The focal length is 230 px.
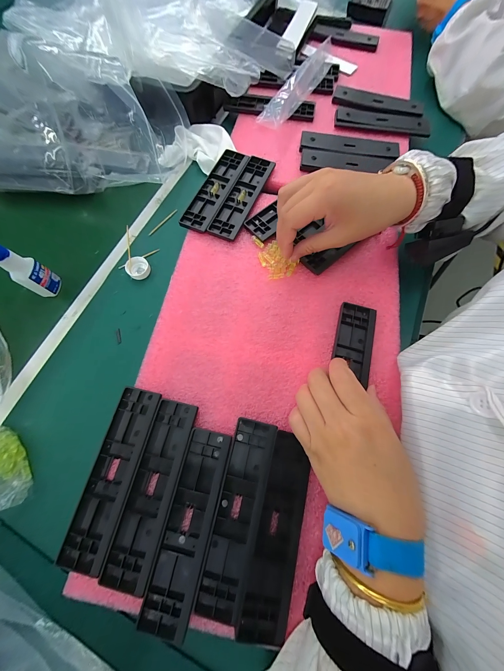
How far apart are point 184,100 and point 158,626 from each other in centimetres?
64.0

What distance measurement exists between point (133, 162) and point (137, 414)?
0.416m

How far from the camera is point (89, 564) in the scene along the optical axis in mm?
202

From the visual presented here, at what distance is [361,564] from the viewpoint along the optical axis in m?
0.155

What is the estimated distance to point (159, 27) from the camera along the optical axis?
35.6 cm

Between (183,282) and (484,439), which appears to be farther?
(183,282)

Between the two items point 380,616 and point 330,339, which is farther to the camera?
point 330,339

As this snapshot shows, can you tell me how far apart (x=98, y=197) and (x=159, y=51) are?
0.768 ft

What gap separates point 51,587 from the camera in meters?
0.208

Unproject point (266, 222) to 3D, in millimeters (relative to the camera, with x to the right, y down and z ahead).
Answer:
(21, -160, 324)

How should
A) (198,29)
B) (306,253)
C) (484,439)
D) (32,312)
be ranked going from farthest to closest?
1. (198,29)
2. (32,312)
3. (306,253)
4. (484,439)

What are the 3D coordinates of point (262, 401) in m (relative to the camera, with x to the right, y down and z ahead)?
(0.012, 0.074, 0.252)

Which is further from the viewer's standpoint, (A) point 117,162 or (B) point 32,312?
(A) point 117,162

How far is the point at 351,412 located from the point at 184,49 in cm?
56.4

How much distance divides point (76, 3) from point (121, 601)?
31.58 inches

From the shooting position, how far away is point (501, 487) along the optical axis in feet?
0.536

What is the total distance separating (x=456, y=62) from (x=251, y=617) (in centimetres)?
83.4

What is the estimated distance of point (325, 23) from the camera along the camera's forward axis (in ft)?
1.545

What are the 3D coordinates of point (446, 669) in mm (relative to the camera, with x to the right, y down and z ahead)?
(121, 208, 142)

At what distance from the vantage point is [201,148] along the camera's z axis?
1.258 ft

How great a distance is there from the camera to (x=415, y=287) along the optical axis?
303 millimetres

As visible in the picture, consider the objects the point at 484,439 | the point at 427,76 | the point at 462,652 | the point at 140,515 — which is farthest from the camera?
the point at 427,76

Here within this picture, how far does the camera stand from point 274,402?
0.252m
